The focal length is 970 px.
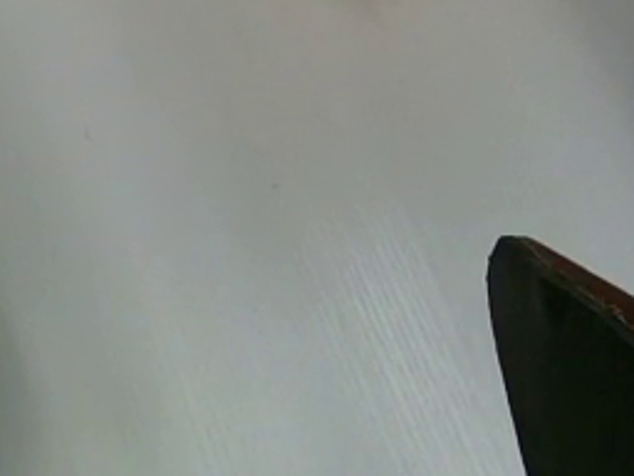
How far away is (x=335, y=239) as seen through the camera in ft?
1.680

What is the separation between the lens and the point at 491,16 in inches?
22.17

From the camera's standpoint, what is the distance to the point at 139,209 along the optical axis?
1.583ft

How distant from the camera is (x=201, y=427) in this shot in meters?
0.475

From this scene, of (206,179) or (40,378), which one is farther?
(206,179)

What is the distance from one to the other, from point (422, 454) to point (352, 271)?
97 mm

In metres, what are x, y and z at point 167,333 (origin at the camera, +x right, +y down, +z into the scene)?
(-0.074, 0.047, 0.477)

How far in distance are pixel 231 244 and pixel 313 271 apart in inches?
1.77

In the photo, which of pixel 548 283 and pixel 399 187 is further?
pixel 399 187

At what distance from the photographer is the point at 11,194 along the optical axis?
463 millimetres

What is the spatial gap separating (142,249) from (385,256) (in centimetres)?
12.8

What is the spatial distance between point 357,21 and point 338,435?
222mm

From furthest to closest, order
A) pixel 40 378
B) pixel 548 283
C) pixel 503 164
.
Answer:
1. pixel 503 164
2. pixel 40 378
3. pixel 548 283

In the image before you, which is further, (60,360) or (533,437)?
(60,360)

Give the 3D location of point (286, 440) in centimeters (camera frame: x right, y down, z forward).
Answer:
(-1.6, 9.8, 48.7)

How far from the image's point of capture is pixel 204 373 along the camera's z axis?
48.0cm

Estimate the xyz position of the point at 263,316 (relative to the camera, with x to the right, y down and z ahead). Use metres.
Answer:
(-0.028, 0.039, 0.493)

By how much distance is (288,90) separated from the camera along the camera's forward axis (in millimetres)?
517

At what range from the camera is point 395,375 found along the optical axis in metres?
0.510

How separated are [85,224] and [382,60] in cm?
18.8

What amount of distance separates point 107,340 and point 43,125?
0.112 meters

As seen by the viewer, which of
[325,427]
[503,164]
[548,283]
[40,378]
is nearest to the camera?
[548,283]

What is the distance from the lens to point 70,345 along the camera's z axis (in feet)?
1.515
